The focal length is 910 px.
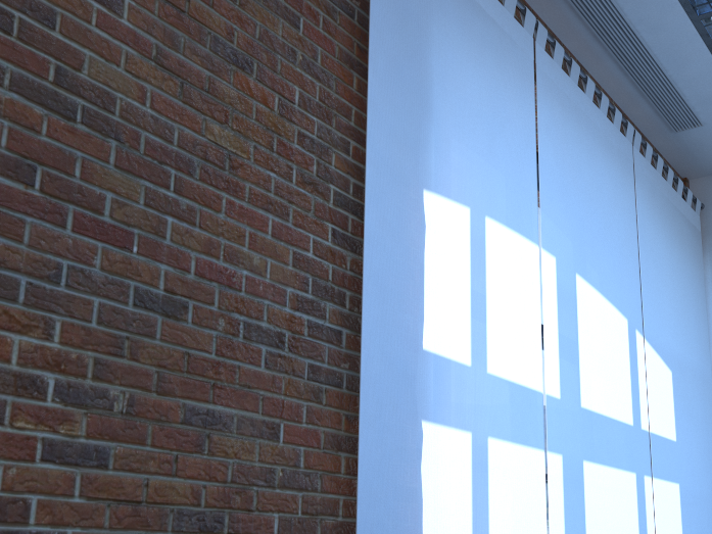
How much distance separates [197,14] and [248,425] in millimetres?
1148

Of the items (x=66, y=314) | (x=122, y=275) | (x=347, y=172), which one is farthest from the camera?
(x=347, y=172)

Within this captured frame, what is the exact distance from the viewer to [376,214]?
3017 millimetres

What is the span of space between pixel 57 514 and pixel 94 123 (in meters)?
0.92

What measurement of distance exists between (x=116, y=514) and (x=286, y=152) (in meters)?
1.22

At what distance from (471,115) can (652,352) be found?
2163 millimetres

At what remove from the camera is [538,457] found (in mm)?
3694

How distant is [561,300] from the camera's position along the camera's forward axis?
4.15 m

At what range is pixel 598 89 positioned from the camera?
16.4 ft

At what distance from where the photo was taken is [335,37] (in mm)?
3140

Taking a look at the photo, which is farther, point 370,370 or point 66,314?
point 370,370

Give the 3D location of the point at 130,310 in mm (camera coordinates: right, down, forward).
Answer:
(-542, 107, 2221)

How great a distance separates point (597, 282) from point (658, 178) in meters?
1.51

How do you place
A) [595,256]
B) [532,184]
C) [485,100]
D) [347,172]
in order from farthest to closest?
[595,256], [532,184], [485,100], [347,172]

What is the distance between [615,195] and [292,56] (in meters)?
2.66

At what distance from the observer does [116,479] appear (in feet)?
6.89

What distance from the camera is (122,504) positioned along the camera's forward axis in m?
2.10

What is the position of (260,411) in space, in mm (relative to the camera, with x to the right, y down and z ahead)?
(-263, 404, 2520)

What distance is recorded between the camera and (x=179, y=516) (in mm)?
2225

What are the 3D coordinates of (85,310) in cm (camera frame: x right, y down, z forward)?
(-62, 10, 212)

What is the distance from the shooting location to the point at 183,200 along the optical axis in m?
2.43

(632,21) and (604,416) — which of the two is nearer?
(604,416)
